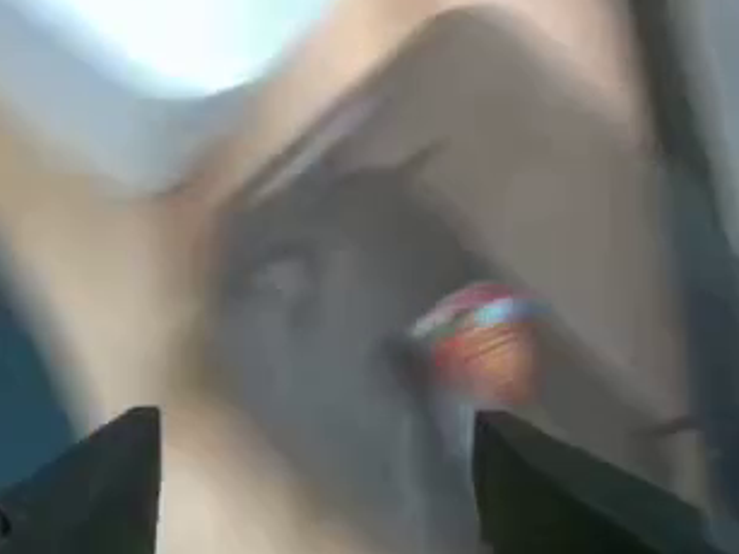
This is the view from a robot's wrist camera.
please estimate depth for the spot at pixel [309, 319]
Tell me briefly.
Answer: The estimated depth of the spot at pixel [309, 319] from the camera is 26.9 centimeters.
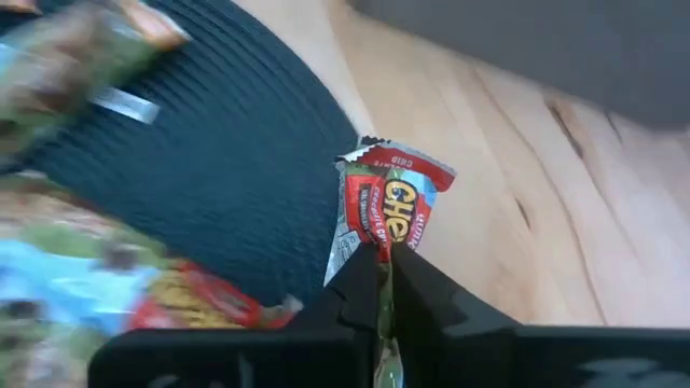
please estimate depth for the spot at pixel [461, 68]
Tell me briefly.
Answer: The estimated depth of the spot at pixel [461, 68] from the camera is 16.8 centimeters.
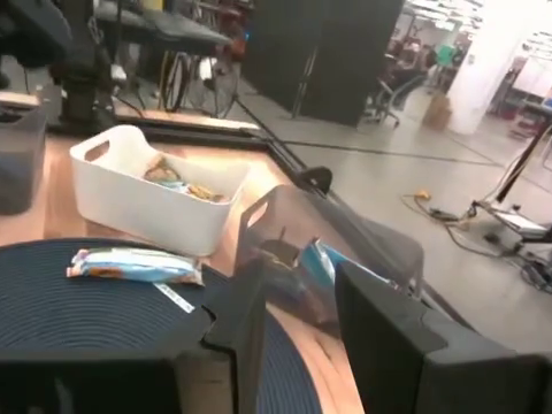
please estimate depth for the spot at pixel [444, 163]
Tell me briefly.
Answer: The estimated depth of the spot at pixel [444, 163] from the camera is 435.6 centimeters.
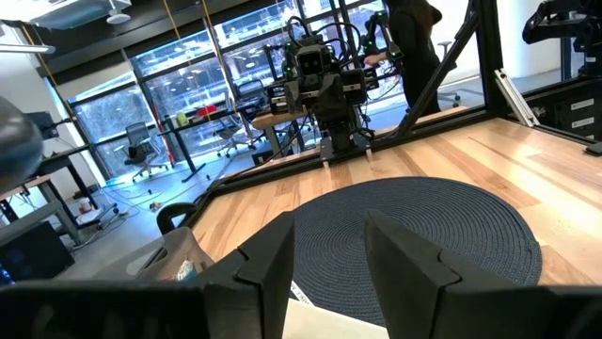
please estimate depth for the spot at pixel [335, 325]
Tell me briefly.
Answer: The estimated depth of the spot at pixel [335, 325] from the camera is 21.1 centimeters.
